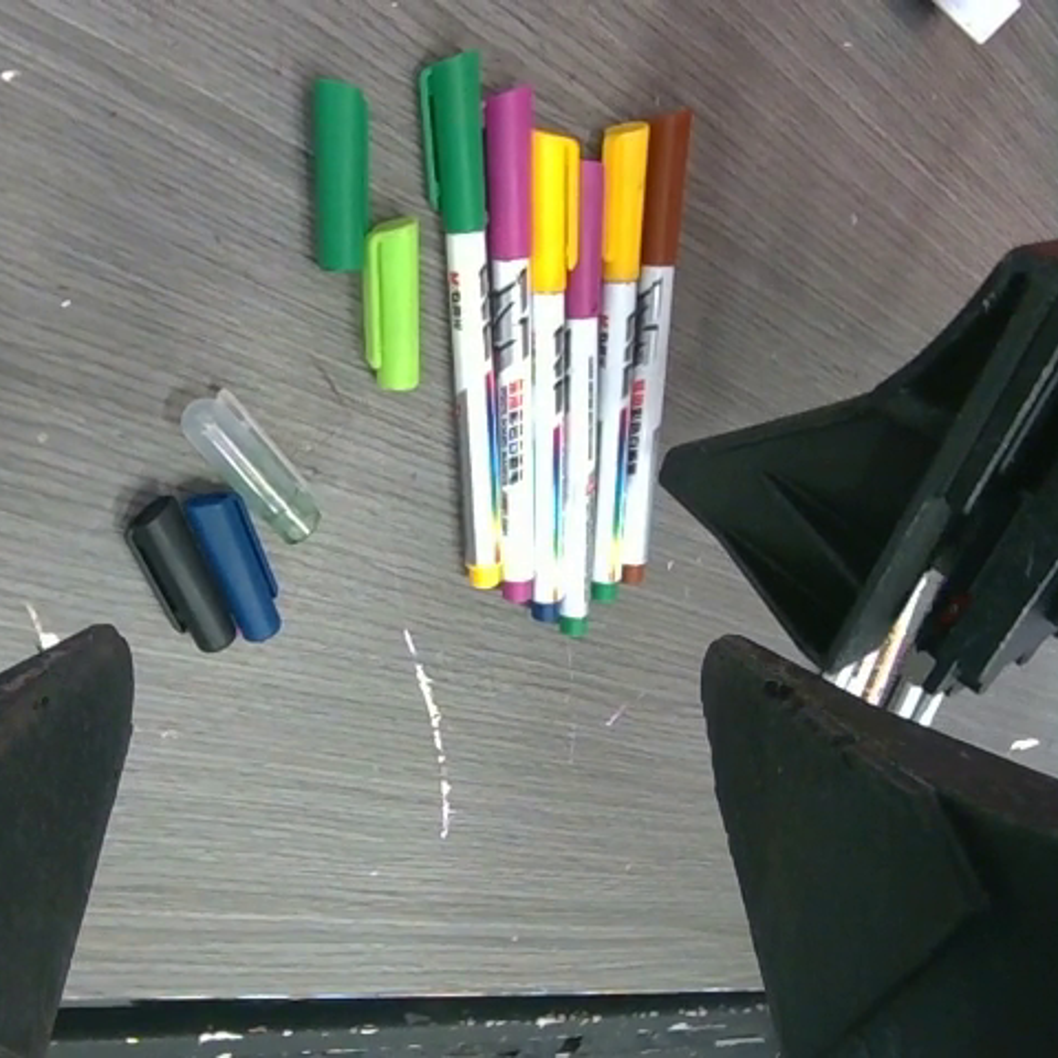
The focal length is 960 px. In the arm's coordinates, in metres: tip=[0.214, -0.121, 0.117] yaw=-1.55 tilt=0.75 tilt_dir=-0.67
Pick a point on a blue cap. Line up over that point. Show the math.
Blue cap: at (219, 516)
Going straight down, the gripper lands at: (213, 503)
Offset right in the image ≈ 0.001 m
Offset up in the image ≈ -0.004 m
Image right, in the arm's axes = (cos(yaw), sin(yaw)) = (cos(-1.55), sin(-1.55)) = (0.021, -1.000)
Image up, in the arm's axes = (-sin(yaw), cos(yaw)) = (1.000, 0.021)
Move = offset right * image right + offset up * image up = 0.001 * (0.021, -1.000) + (-0.004) * (1.000, 0.021) = (-0.004, -0.001) m
New position = tip + move = (0.214, -0.121) + (-0.004, -0.001) = (0.210, -0.122) m
Length of the move = sqrt((-0.004)^2 + (-0.001)^2) = 0.004 m
Lined up before moving (within 0.02 m)? 0.004 < 0.02, so yes
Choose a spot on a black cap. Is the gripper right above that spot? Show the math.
Black cap: at (159, 534)
Going straight down, the gripper lands at: (213, 503)
Offset right in the image ≈ -0.013 m
Offset up in the image ≈ -0.006 m
Image right, in the arm's axes = (cos(yaw), sin(yaw)) = (cos(-1.55), sin(-1.55)) = (0.021, -1.000)
Image up, in the arm's axes = (-sin(yaw), cos(yaw)) = (1.000, 0.021)
Move = offset right * image right + offset up * image up = -0.013 * (0.021, -1.000) + (-0.006) * (1.000, 0.021) = (-0.006, 0.013) m
New position = tip + move = (0.214, -0.121) + (-0.006, 0.013) = (0.208, -0.108) m
Length of the move = sqrt((-0.006)^2 + 0.013^2) = 0.014 m
Lined up (within 0.02 m)? 0.014 < 0.02, so yes
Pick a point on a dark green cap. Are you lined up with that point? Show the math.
Dark green cap: at (342, 142)
Going straight down, the gripper lands at: (213, 503)
Offset right in the image ≈ 0.035 m
Offset up in the image ≈ 0.080 m
Image right, in the arm's axes = (cos(yaw), sin(yaw)) = (cos(-1.55), sin(-1.55)) = (0.021, -1.000)
Image up, in the arm's axes = (-sin(yaw), cos(yaw)) = (1.000, 0.021)
Move = offset right * image right + offset up * image up = 0.035 * (0.021, -1.000) + 0.080 * (1.000, 0.021) = (0.081, -0.033) m
New position = tip + move = (0.214, -0.121) + (0.081, -0.033) = (0.295, -0.154) m
Length of the move = sqrt(0.081^2 + (-0.033)^2) = 0.087 m
Lined up (within 0.02 m)? 0.087 >= 0.02, so no
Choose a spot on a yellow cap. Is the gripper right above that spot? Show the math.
Yellow cap: at (627, 137)
Going straight down, the gripper lands at: (213, 503)
Offset right in the image ≈ 0.116 m
Offset up in the image ≈ 0.085 m
Image right, in the arm's axes = (cos(yaw), sin(yaw)) = (cos(-1.55), sin(-1.55)) = (0.021, -1.000)
Image up, in the arm's axes = (-sin(yaw), cos(yaw)) = (1.000, 0.021)
Move = offset right * image right + offset up * image up = 0.116 * (0.021, -1.000) + 0.085 * (1.000, 0.021) = (0.087, -0.114) m
New position = tip + move = (0.214, -0.121) + (0.087, -0.114) = (0.301, -0.235) m
Length of the move = sqrt(0.087^2 + (-0.114)^2) = 0.143 m
Lined up (within 0.02 m)? 0.143 >= 0.02, so no
